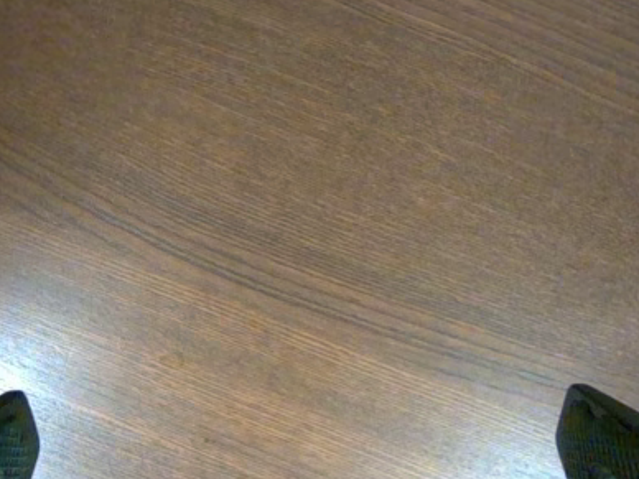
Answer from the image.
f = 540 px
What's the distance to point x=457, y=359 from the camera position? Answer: 30.7 centimeters
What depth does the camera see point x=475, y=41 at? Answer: 28.7 centimeters
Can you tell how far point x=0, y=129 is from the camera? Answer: 29.7 centimeters
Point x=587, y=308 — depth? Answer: 30.2 centimeters
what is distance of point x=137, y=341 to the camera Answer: 31.0 centimeters
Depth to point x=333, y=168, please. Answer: 29.6 centimeters
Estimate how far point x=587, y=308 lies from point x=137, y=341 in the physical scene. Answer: 25.7 centimeters
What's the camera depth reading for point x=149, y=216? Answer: 30.2 centimeters
